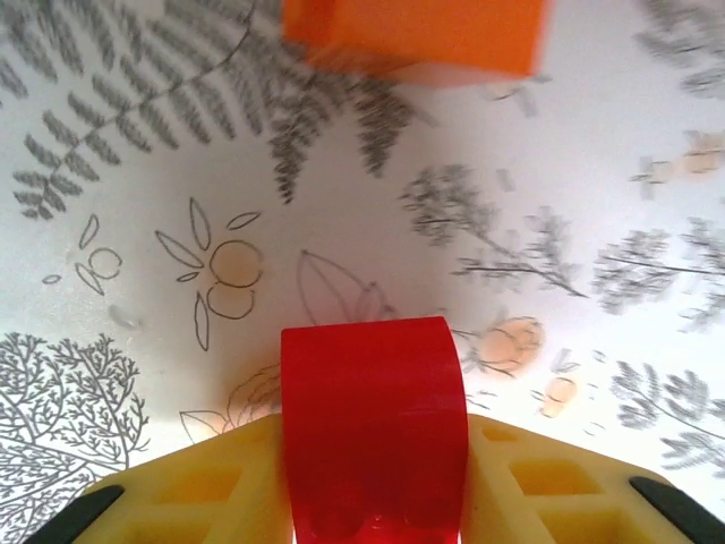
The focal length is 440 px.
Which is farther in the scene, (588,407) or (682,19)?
(588,407)

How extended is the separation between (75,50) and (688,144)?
0.135 metres

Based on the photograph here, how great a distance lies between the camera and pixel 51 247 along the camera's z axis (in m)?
0.081

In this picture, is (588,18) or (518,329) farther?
(518,329)

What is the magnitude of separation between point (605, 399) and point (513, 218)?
0.071m

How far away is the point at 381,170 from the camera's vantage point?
9.2 cm

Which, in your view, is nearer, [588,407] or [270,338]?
[270,338]

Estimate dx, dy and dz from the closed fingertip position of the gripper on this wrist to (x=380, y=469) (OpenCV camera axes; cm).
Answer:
(0.1, 0.1, -1.6)

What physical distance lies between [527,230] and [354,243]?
0.043m

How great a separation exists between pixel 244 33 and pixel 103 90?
2.6 centimetres

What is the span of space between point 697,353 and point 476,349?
80 mm

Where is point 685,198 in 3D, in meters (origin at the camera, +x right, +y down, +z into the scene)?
(0.085, -0.020, 0.116)

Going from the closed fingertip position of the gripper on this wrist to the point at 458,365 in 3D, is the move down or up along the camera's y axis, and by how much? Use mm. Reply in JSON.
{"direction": "up", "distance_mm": 17}

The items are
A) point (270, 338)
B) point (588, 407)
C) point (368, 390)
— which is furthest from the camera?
point (588, 407)

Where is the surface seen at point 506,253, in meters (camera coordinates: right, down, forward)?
(0.034, -0.005, 0.107)

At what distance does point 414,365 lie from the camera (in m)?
0.081

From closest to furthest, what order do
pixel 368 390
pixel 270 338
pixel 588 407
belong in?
1. pixel 368 390
2. pixel 270 338
3. pixel 588 407

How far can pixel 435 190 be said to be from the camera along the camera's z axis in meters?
0.097

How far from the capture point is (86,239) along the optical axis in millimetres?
82

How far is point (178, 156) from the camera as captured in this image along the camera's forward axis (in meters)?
0.081

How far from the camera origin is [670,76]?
103 mm

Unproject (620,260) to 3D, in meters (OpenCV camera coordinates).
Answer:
(0.068, -0.003, 0.117)

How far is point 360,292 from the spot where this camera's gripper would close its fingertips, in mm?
31

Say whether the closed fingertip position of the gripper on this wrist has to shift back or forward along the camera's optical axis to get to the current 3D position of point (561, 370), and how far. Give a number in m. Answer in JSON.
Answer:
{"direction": "forward", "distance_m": 0.031}

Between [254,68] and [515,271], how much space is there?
0.075 m

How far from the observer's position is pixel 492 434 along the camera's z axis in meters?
0.080

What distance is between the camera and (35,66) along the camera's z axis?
71mm
